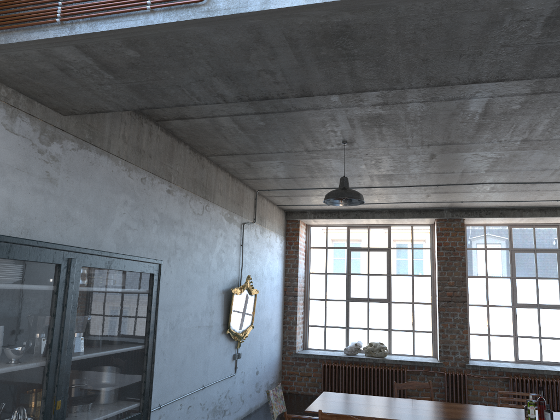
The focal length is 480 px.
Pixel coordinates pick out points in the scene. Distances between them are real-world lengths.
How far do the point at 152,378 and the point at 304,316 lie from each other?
7223mm

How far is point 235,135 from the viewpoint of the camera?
19.1ft

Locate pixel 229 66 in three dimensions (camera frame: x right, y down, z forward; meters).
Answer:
(-0.32, -0.90, 3.04)

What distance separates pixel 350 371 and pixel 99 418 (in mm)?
7058

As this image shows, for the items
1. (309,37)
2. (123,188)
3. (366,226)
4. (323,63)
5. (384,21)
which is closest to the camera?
(384,21)

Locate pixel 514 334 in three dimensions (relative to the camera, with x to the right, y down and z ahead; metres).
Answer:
(4.84, 2.56, 9.99)

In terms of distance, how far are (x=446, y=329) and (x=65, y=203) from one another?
7.98 metres

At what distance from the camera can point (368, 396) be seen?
18.6 feet

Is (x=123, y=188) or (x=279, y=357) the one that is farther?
(x=279, y=357)

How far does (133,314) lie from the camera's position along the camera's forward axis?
3.96 metres

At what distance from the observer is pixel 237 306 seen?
7.61 metres

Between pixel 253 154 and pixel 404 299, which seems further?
pixel 404 299

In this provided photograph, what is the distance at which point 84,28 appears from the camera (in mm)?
2718

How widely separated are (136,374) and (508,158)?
5.24 meters

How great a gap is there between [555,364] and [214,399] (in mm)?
7038

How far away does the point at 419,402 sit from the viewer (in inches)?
214

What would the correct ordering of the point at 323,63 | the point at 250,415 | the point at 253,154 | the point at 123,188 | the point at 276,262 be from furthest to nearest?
1. the point at 276,262
2. the point at 250,415
3. the point at 253,154
4. the point at 123,188
5. the point at 323,63

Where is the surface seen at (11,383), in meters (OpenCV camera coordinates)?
(-1.53, 0.99, 2.77)

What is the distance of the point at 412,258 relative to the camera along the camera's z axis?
10.8 meters

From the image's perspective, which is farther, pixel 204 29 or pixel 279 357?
pixel 279 357

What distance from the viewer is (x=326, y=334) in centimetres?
1103

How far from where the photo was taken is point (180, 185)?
601 centimetres

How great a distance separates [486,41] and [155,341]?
11.2 ft
